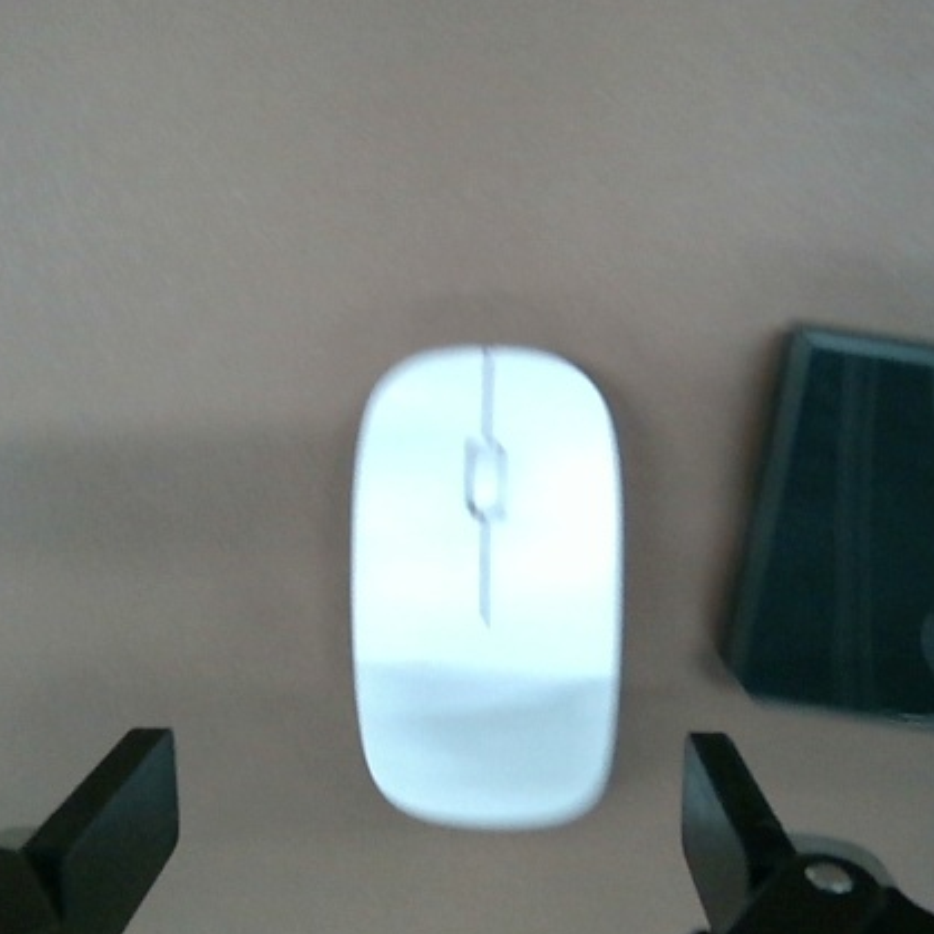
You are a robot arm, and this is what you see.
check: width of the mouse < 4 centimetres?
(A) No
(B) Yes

(A)

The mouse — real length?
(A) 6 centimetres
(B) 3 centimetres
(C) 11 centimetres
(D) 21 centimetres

(C)

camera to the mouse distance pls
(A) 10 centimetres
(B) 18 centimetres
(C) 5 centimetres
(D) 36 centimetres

(B)

